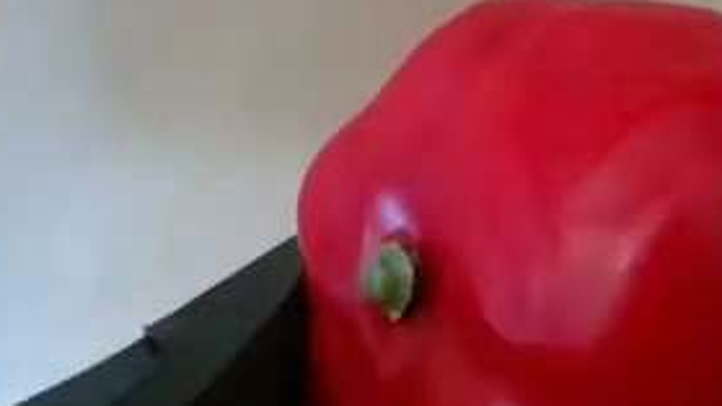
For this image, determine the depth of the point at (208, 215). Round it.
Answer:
roughly 15 centimeters
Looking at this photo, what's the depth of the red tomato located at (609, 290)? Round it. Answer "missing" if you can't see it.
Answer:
roughly 6 centimeters
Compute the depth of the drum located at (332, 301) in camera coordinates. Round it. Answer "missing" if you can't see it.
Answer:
missing
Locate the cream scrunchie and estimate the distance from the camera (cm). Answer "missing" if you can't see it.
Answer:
missing
